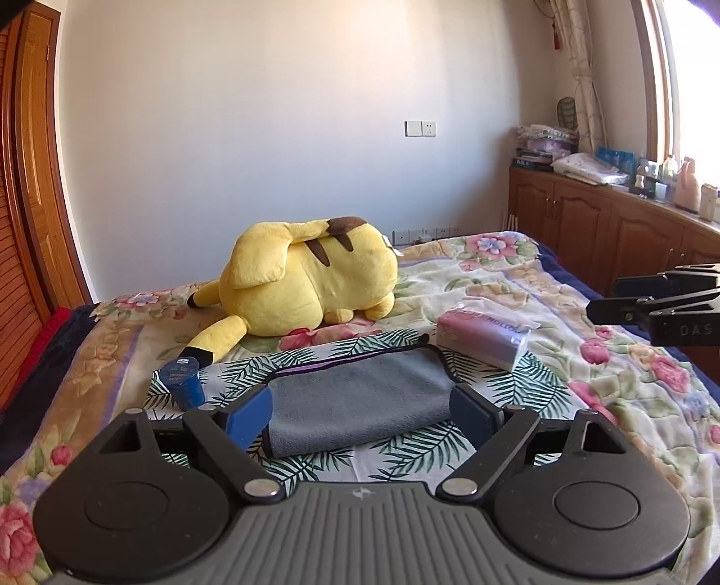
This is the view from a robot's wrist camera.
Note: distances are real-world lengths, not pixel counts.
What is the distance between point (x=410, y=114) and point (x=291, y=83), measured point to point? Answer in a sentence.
Point (x=291, y=83) lies at a distance from point (x=410, y=114) of about 61 cm.
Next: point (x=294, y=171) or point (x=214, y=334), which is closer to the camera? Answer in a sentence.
Of point (x=294, y=171) and point (x=214, y=334), the one in front from the camera's view is point (x=214, y=334).
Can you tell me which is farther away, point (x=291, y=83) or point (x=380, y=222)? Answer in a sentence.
Ranking point (x=291, y=83) and point (x=380, y=222) by depth, the farther comes out as point (x=380, y=222).
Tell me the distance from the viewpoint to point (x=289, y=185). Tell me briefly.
The scene depth at point (x=289, y=185) is 152 cm.
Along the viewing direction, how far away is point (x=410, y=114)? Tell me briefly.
The scene depth at point (x=410, y=114) is 148 cm.
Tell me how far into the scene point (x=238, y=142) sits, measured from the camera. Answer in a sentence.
As far as I can tell, point (x=238, y=142) is 136 cm from the camera.
